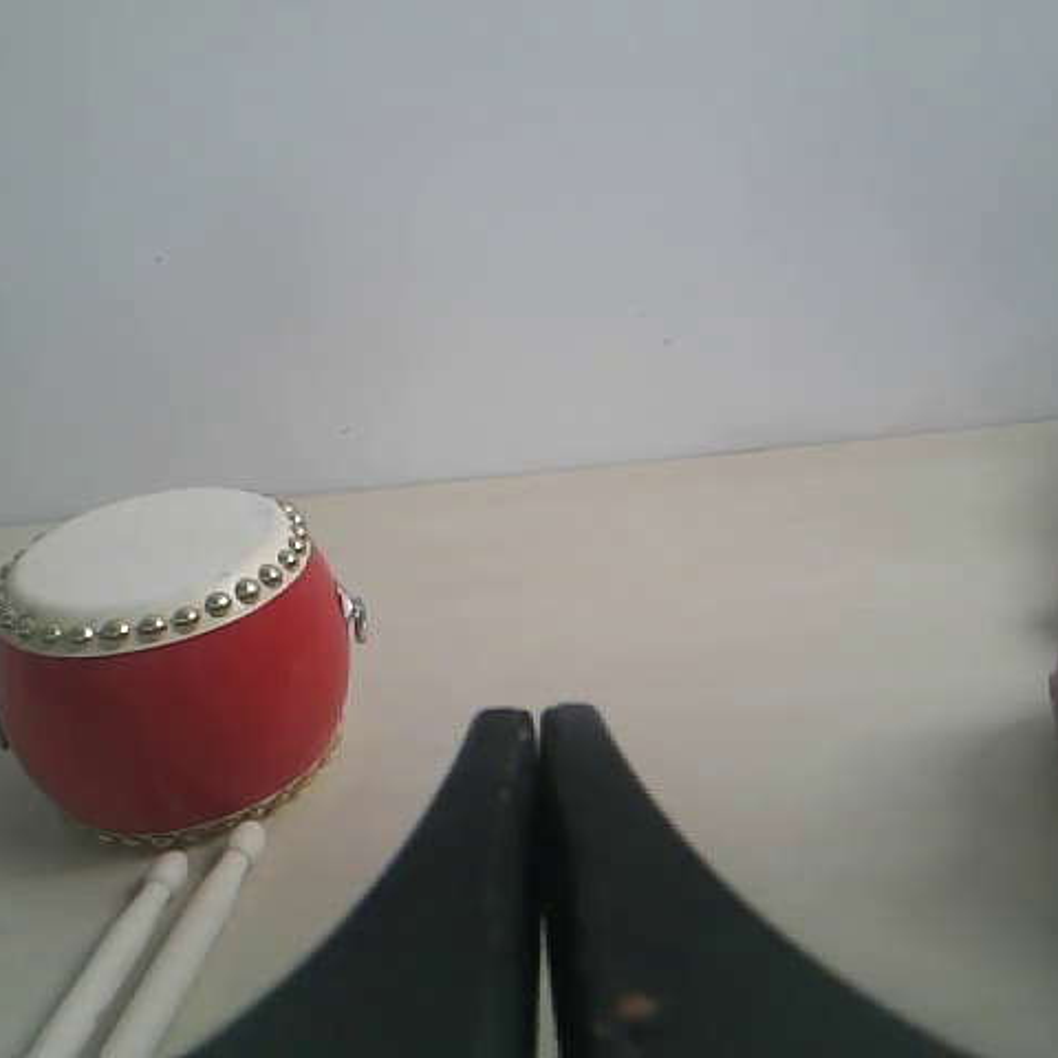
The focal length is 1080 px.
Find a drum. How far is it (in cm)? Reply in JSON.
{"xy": [177, 627], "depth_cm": 36.4}
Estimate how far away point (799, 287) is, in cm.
63.2
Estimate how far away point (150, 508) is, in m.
0.452
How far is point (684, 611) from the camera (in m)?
0.543
